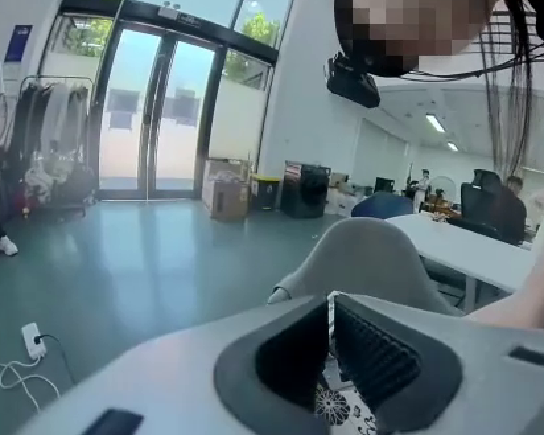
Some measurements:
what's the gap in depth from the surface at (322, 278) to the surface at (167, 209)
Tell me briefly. Something like 2.19 m.
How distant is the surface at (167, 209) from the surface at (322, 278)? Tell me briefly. Roughly 2.70 m in a straight line.
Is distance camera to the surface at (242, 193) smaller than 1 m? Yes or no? No.
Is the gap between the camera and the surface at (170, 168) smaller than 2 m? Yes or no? No.
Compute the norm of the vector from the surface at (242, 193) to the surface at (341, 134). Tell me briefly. My estimate is 2.56 m.
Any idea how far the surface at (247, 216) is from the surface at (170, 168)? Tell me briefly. Roughly 1.37 m.
